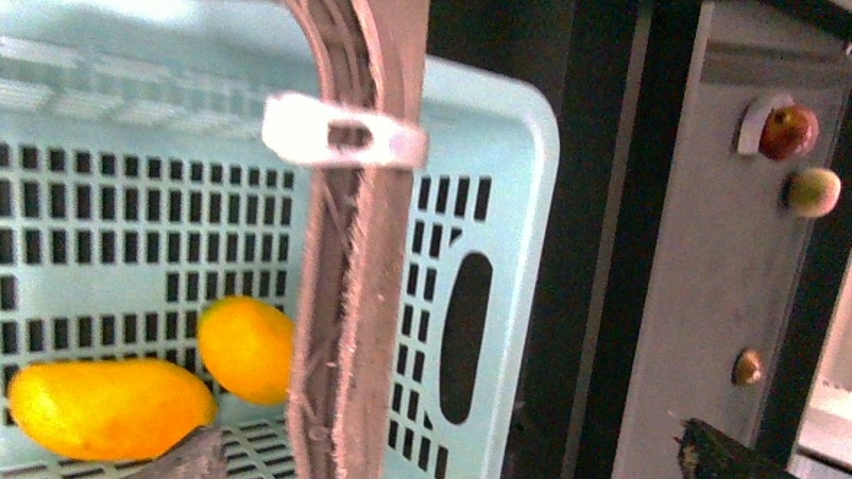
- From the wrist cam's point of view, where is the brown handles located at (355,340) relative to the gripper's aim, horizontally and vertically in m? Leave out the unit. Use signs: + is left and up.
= 0.017, 0.007
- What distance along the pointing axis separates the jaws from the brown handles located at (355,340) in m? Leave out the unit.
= 0.016
